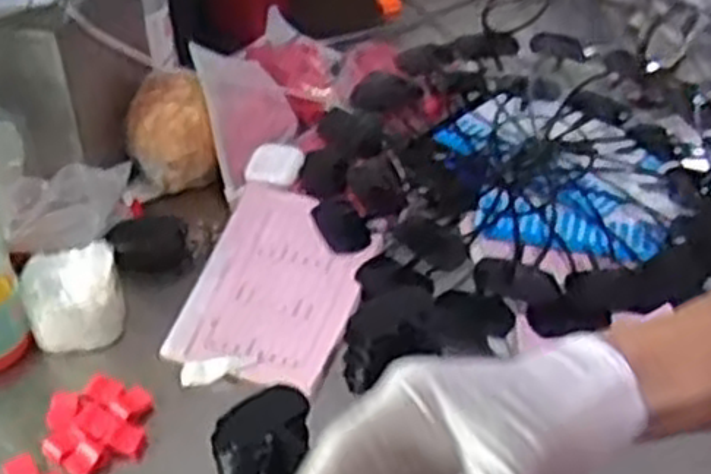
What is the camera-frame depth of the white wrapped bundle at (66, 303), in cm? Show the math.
Opposite edges: (62, 250), (86, 351)
Real size across the line of sight: about 8.4 cm
Apparent size = sqrt((86 - 62)^2 + (351 - 250)^2) = 104 px
Focal length: about 990 px
Depth = focal length * real size / apparent size = 990 * 8.4 / 104 = 80.0 cm
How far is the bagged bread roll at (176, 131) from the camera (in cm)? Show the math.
Opposite edges: (171, 69), (171, 194)
Real size across the line of sight: about 11.4 cm
Apparent size = 194 - 69 = 125 px
Depth = focal length * real size / apparent size = 990 * 11.4 / 125 = 90.3 cm
